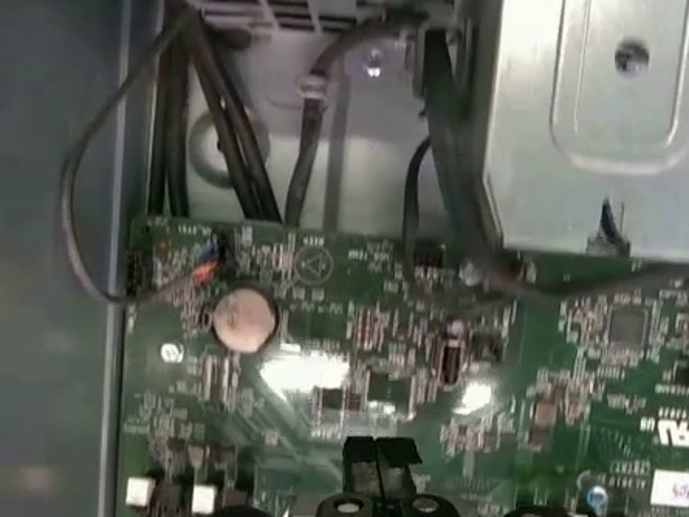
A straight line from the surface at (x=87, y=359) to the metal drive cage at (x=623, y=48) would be 16.3 cm long.
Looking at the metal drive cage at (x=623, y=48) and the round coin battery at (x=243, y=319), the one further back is the round coin battery.
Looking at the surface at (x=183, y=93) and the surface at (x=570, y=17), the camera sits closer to the surface at (x=570, y=17).
